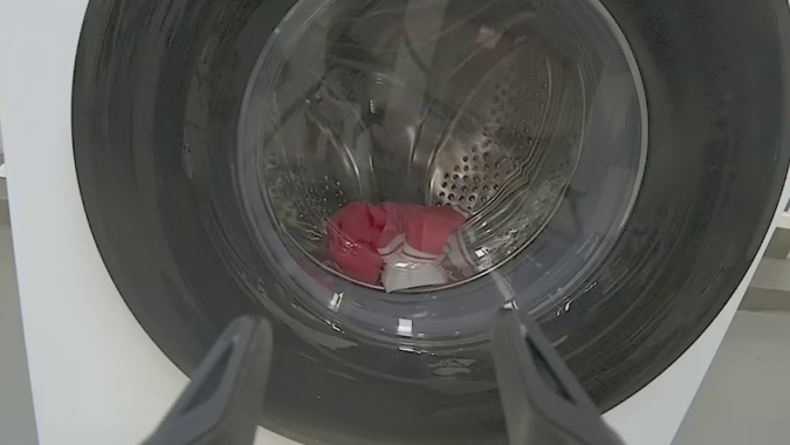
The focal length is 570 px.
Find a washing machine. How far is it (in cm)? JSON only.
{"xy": [423, 61], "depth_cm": 43.6}
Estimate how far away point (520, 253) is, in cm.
50.8
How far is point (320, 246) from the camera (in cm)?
49.2
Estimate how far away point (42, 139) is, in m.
0.360
